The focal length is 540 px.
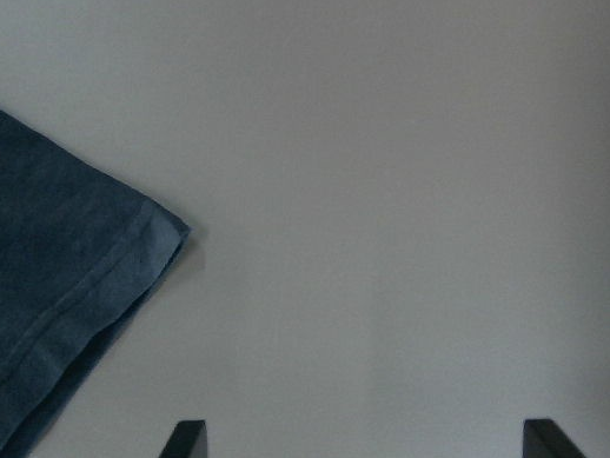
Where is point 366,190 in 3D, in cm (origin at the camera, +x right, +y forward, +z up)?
(3.1, 27.5, 2.0)

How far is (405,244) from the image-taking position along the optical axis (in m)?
0.268

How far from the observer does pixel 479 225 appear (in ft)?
0.892

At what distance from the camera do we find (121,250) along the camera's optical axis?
246mm

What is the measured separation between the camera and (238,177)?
27.4 cm

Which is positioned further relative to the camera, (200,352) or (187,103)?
(187,103)

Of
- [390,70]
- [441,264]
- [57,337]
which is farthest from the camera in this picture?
[390,70]

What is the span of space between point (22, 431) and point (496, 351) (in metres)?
0.209

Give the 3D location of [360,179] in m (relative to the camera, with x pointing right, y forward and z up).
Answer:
(0.029, 0.277, 0.025)

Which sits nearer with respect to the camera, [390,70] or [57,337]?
[57,337]

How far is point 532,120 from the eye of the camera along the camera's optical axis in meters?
0.286

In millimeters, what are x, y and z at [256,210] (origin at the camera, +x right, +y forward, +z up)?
(-24, 269, 9)

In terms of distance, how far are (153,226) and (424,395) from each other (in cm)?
14.4

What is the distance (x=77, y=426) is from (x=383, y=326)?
5.45 inches

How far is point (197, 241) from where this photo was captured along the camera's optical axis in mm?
260

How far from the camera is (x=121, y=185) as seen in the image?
0.253m

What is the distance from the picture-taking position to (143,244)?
0.809 feet

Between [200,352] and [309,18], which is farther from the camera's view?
[309,18]

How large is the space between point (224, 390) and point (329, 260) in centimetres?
7.6

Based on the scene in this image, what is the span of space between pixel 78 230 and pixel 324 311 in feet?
0.385

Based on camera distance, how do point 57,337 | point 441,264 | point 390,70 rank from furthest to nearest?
point 390,70
point 441,264
point 57,337

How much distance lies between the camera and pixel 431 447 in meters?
0.237

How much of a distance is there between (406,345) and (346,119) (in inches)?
4.72
